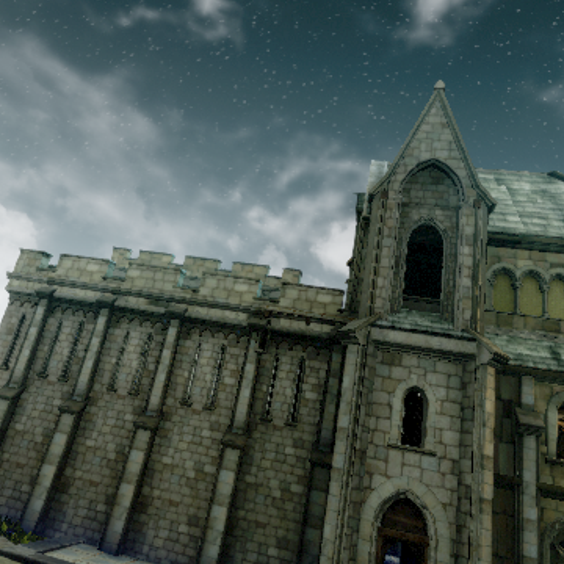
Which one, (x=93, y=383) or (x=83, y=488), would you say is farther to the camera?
(x=93, y=383)

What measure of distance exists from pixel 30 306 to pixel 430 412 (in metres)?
17.0

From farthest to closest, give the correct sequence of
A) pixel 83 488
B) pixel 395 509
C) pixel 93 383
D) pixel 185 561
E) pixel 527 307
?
pixel 527 307, pixel 93 383, pixel 83 488, pixel 185 561, pixel 395 509

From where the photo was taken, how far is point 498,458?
1666 centimetres

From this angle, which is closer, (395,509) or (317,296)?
(395,509)

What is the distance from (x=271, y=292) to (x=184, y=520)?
17.9m

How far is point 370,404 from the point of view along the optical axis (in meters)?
16.6

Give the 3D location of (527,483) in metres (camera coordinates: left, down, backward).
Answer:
(-7.36, 6.10, -16.09)

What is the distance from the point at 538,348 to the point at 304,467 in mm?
9148

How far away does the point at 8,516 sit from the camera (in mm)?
18214

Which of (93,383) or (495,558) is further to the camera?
(93,383)

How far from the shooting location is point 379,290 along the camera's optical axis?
17961 mm

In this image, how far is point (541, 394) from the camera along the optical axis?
17.2m

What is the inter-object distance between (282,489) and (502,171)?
1901cm

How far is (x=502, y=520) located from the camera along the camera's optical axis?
16.0 metres

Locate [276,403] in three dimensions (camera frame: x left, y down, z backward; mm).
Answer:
(279, 4584, -19147)

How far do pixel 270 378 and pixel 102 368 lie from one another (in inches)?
275

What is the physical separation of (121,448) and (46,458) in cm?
279

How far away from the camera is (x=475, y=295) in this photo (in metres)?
17.6

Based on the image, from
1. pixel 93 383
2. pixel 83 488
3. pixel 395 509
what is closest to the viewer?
pixel 395 509

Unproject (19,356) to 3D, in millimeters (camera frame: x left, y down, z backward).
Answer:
(11173, 3164, -20534)

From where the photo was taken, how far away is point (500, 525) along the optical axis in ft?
52.5

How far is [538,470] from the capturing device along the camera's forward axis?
16.3m
